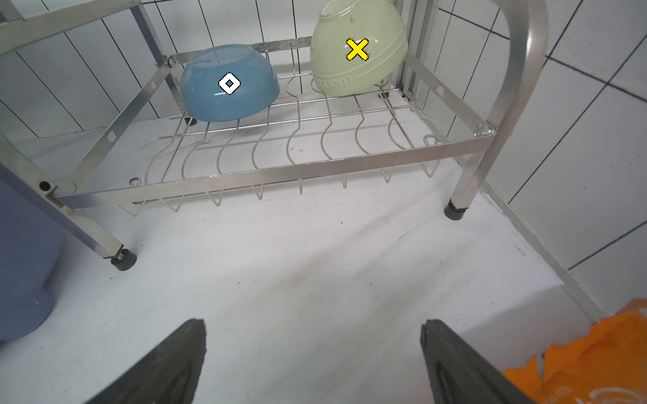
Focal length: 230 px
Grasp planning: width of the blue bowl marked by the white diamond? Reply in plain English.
105mm wide.
